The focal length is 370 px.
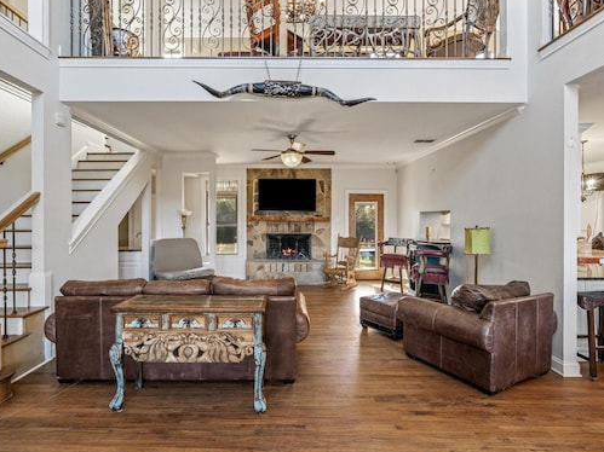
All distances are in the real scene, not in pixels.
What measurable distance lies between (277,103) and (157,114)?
4.61 feet

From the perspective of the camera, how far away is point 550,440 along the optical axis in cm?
233

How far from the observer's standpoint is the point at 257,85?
3.54m

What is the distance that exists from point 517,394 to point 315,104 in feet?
10.1

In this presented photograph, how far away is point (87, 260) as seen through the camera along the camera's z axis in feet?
13.4

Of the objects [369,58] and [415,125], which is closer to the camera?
[369,58]

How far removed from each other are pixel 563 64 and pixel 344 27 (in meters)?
2.06

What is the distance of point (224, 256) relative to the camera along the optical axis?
7.97m

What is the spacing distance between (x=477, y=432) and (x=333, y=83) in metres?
3.11

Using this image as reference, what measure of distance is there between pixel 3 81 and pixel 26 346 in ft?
10.0

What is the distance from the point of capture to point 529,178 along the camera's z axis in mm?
3783

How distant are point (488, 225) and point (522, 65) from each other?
1771mm

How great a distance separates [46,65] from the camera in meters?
3.43

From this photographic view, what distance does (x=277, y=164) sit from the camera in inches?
318

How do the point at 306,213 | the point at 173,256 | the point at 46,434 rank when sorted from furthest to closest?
the point at 306,213 > the point at 173,256 > the point at 46,434

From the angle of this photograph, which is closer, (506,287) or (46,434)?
(46,434)

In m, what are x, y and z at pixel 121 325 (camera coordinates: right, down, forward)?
(-1.22, 0.67, 2.47)

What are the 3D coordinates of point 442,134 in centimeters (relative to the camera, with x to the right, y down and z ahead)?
(193, -126, 529)

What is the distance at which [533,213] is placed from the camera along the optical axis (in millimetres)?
3739

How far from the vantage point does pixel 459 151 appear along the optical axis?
545 centimetres

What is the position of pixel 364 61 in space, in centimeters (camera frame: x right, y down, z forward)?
(61, -164, 375)

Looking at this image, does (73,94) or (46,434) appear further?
(73,94)

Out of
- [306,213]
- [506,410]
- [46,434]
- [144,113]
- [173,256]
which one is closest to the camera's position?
[46,434]
